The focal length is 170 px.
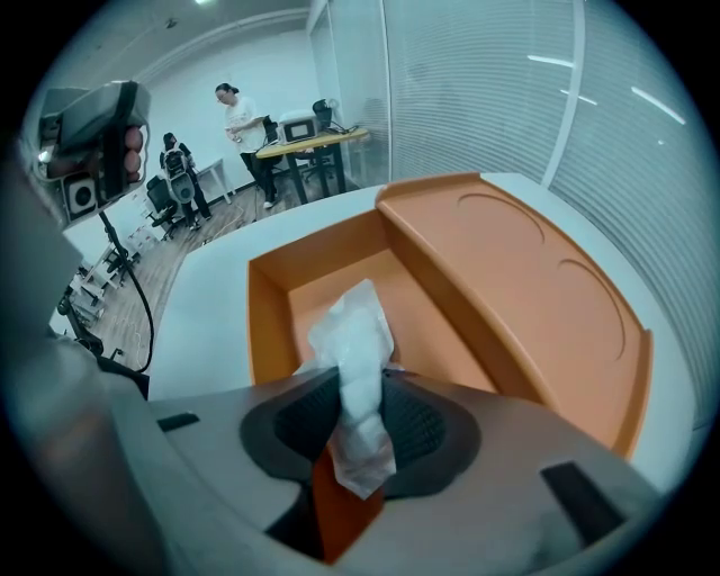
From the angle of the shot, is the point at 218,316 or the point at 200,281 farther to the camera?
the point at 200,281

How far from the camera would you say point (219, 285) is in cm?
19.7

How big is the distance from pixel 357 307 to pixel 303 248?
76 millimetres

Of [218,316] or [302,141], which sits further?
[302,141]

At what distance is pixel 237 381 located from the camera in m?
0.124

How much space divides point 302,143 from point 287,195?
4.654 feet

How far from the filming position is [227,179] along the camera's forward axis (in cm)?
246.5

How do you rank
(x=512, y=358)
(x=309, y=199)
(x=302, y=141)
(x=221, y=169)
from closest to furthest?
(x=512, y=358), (x=302, y=141), (x=309, y=199), (x=221, y=169)

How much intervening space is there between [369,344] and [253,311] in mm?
83

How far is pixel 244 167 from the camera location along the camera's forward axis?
8.015 feet

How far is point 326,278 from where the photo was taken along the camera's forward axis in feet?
0.578

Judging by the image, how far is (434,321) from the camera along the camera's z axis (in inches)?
5.33

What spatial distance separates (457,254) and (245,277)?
237 millimetres

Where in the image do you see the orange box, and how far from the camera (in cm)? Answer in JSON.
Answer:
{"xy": [505, 282], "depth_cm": 8.2}

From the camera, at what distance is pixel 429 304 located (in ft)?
0.475

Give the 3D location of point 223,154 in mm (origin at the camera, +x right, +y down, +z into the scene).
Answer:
(-2459, -2382, 2100)

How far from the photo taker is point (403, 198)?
5.50 inches

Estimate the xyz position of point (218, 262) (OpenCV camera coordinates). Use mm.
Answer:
(-225, -38, 225)

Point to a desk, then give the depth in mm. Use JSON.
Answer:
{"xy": [313, 143], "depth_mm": 914}
